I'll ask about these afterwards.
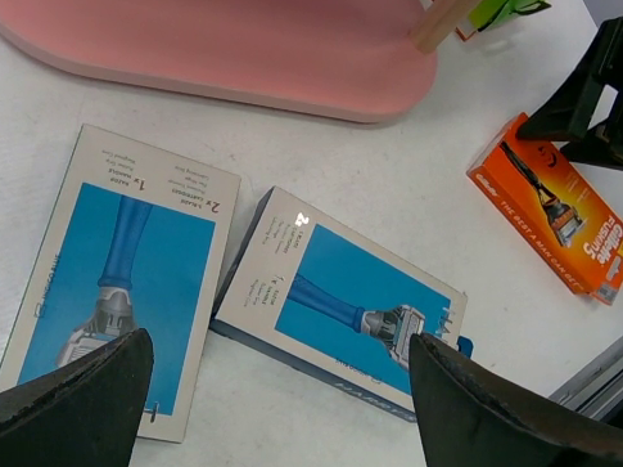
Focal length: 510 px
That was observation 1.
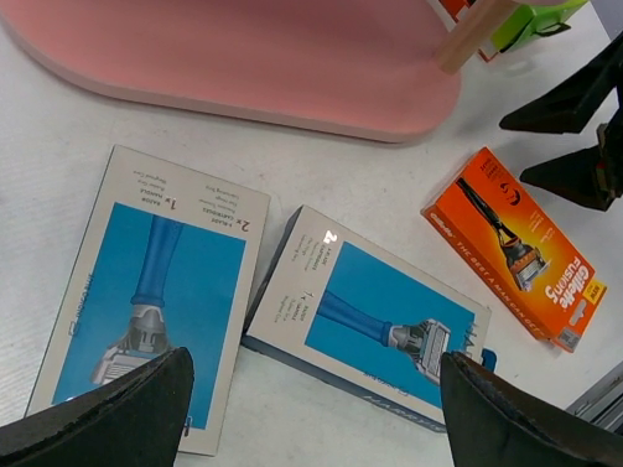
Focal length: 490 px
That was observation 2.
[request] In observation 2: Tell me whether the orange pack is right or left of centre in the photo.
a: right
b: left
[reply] a
